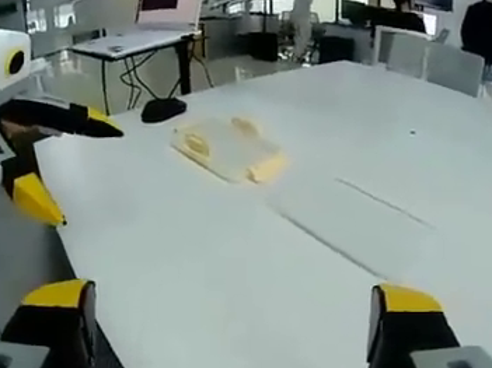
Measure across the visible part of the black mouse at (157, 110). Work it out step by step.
Physical span: about 8.5 cm
Opposite edges: (143, 110), (184, 110)
Apparent span = 184 - 143 = 41 px
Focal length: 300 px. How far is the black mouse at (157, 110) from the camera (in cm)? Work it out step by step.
Depth = focal length * physical span / apparent span = 300 * 8.5 / 41 = 62.2 cm
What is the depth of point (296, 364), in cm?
16.5
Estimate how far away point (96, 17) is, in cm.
461.4
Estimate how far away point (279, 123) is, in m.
0.553
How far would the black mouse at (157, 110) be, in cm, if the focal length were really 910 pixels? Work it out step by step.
Depth = focal length * physical span / apparent span = 910 * 8.5 / 41 = 188.7 cm
